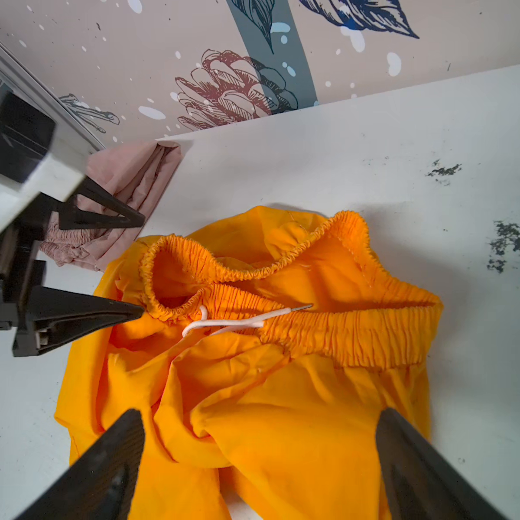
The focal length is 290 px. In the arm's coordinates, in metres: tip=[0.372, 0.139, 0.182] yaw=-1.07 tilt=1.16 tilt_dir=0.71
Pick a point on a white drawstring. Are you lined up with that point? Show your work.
White drawstring: at (254, 322)
Where the gripper would land if lowered straight down: (336, 451)
Error right in the image: about -0.057 m
Error up in the image: about 0.091 m
Image right, in the arm's axes = (cos(yaw), sin(yaw)) = (cos(-1.07), sin(-1.07)) = (0.480, -0.877)
Image up, in the arm's axes = (-sin(yaw), cos(yaw)) = (0.877, 0.480)
Move = error right * image right + error up * image up = -0.057 * (0.480, -0.877) + 0.091 * (0.877, 0.480) = (0.052, 0.094) m
New position = tip + move = (0.372, 0.139) + (0.052, 0.094) = (0.424, 0.233) m
Length of the move = sqrt(0.052^2 + 0.094^2) = 0.107 m
Lined up (within 0.02 m)? 0.107 >= 0.02, so no
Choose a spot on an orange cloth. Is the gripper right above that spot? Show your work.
Orange cloth: at (260, 405)
Where the gripper would land if lowered straight down: (336, 451)
Error right in the image: about -0.043 m
Error up in the image: about 0.024 m
Image right, in the arm's axes = (cos(yaw), sin(yaw)) = (cos(-1.07), sin(-1.07)) = (0.480, -0.877)
Image up, in the arm's axes = (-sin(yaw), cos(yaw)) = (0.877, 0.480)
Move = error right * image right + error up * image up = -0.043 * (0.480, -0.877) + 0.024 * (0.877, 0.480) = (0.000, 0.049) m
New position = tip + move = (0.372, 0.139) + (0.000, 0.049) = (0.372, 0.188) m
Length of the move = sqrt(0.000^2 + 0.049^2) = 0.049 m
Lined up (within 0.02 m)? 0.049 >= 0.02, so no
